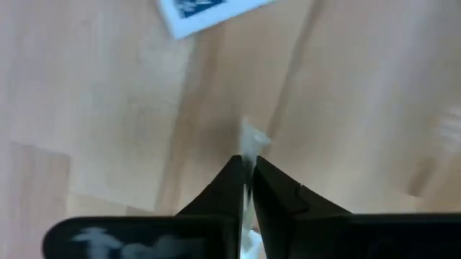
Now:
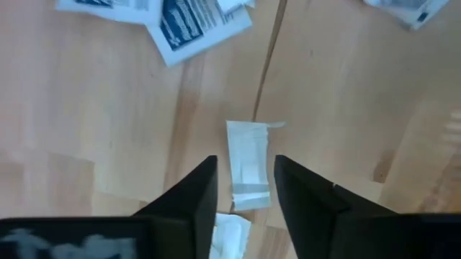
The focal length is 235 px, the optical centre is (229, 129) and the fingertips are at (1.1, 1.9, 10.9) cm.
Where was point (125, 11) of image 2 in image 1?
out of view
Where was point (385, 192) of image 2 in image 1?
[421, 206]
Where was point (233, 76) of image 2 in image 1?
[256, 59]
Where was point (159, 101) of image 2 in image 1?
[159, 84]
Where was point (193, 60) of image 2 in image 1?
[207, 32]
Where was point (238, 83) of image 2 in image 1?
[262, 69]
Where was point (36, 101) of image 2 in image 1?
out of view
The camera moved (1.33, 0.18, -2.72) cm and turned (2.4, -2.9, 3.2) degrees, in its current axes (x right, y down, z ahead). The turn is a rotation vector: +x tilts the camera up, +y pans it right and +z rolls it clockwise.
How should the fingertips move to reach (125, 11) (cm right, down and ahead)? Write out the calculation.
In image 1: out of view, so can't triangulate
Depth by eye ≈ 11.3 cm
Right of the camera = (x − centre x) × depth ÷ focal length = (125 − 229) × 11.3 ÷ 235 = -5.0 cm
Down from the camera = (y − centre y) × depth ÷ focal length = (11 − 129) × 11.3 ÷ 235 = -5.7 cm
From the fingertips = (right, down, depth) − fingertips = (-5.0, -5.7, 11.3) − (1.1, 1.9, 10.9) = (-6.1, -7.6, 0.4) cm
Between the fingers? no
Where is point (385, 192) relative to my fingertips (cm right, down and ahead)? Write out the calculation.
In image 1: (421, 206)
Lens distortion: small
Without the rotation = (421, 206) rotated by (-2.4, 2.9, -3.2) degrees = (449, 209)
Parallax in x = 449 − 385 = 64 px
Pixels from centre = 449 − 229 = 220 px
Depth = (focal length × move right − pixels from centre × move ahead) ÷ parallax = (235 × 1.33 − 220 × (-2.72)) ÷ 64 = (312.55 − (-598.4)) ÷ 64 = 910.95 ÷ 64 = 14.2 cm
Right of the camera = (x − centre x) × depth ÷ focal length = (385 − 229) × 14.2 ÷ 235 = 9.4 cm
Down from the camera = (y − centre y) × depth ÷ focal length = (192 − 129) × 14.2 ÷ 235 = 3.8 cm
From the fingertips = (right, down, depth) − fingertips = (9.4, 3.8, 14.2) − (1.1, 1.9, 10.9) = (8.3, 1.9, 3.3) cm
Between the fingers? no
